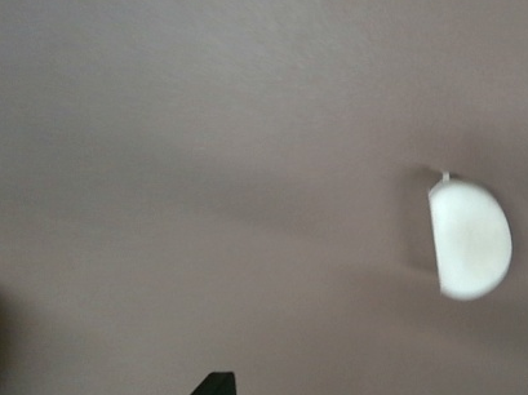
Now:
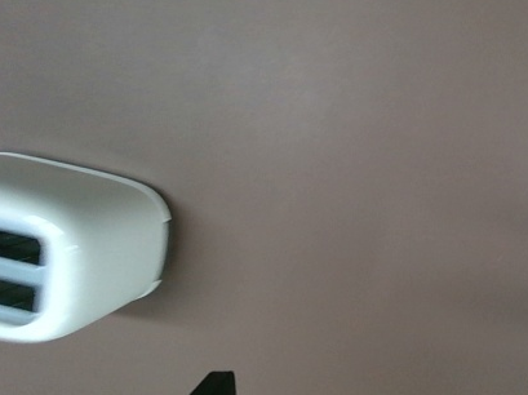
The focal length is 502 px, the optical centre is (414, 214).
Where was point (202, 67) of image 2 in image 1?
[39, 46]
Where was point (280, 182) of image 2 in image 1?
[192, 264]
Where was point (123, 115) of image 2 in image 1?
out of view
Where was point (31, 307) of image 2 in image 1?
out of view
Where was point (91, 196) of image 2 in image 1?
out of view
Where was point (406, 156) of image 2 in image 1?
[421, 231]
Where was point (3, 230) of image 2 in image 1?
out of view
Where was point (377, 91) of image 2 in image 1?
[374, 109]
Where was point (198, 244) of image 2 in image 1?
[48, 360]
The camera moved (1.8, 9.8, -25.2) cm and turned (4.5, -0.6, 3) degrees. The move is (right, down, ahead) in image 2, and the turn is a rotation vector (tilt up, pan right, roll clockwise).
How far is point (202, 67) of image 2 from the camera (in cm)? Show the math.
Same point in image 1: (39, 46)
Lens distortion: small
With the camera's turn undone = (39, 46) rotated by (-4.5, 0.6, -3) degrees = (48, 109)
Shift in x = 48 - 202 = -154 px
Pixels from centre = 48 - 414 = -366 px
Depth = (focal length · move right - pixels from centre · move ahead) / shift = (502 · 1.8 - (-366) · (-25.2)) / (-154) = (903.6 - 9223.2) / (-154) = -8319.6 / (-154) = 54.0 cm
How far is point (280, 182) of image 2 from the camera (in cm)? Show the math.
Same point in image 1: (192, 264)
Lens distortion: small
With the camera's turn undone = (192, 264) rotated by (-4.5, 0.6, -3) degrees = (200, 315)
Shift in y = 315 - 182 = 133 px
Pixels from centre = 315 - 214 = 101 px
Depth = (focal length · move down - pixels from centre · move ahead) / shift = (502 · 9.8 - 101 · (-25.2)) / 133 = (4919.6 - (-2545.2)) / 133 = 7464.8 / 133 = 56.1 cm
